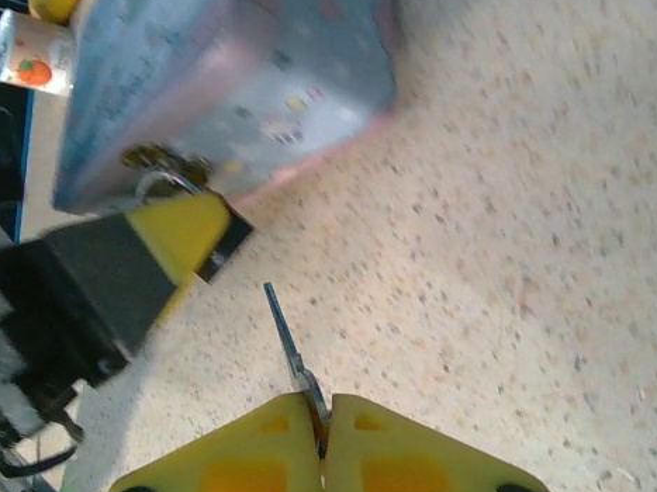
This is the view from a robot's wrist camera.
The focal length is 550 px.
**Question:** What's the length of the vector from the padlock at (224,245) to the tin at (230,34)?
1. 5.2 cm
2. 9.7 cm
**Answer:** 2

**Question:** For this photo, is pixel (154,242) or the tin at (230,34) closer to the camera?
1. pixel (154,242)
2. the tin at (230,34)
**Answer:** 2

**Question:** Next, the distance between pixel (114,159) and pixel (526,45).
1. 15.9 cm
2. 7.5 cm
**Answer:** 1

